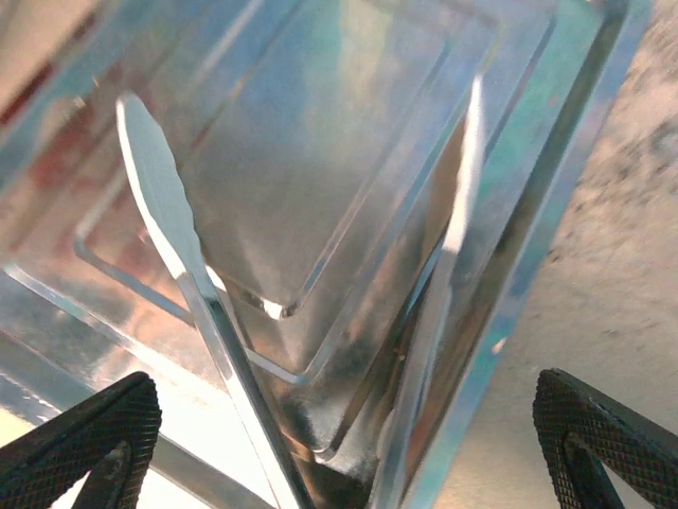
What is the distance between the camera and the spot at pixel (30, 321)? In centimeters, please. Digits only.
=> 18.5
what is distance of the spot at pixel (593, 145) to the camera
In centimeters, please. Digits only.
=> 20.3
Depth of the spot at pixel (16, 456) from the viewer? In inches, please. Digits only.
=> 2.4
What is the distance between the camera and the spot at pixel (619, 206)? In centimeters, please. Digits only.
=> 20.4
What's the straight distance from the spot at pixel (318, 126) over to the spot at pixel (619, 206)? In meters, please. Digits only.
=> 0.155
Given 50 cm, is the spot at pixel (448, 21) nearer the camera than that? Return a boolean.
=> True
